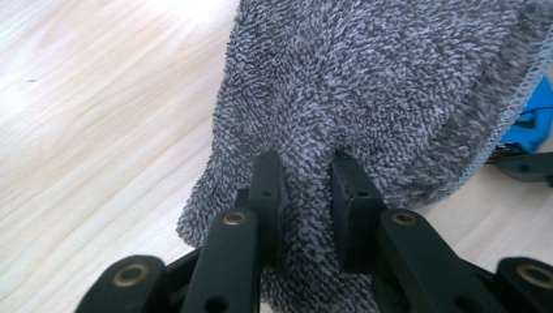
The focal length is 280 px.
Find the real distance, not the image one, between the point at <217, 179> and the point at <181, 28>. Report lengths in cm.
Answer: 12.1 centimeters
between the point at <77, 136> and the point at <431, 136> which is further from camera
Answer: the point at <77, 136>
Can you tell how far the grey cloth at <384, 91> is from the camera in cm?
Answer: 9.9 centimeters
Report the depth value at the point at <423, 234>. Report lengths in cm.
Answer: 6.5 centimeters
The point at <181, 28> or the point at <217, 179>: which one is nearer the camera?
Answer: the point at <217, 179>
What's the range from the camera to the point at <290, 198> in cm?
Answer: 9.5 centimeters
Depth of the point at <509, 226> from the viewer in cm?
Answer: 14.5 centimeters
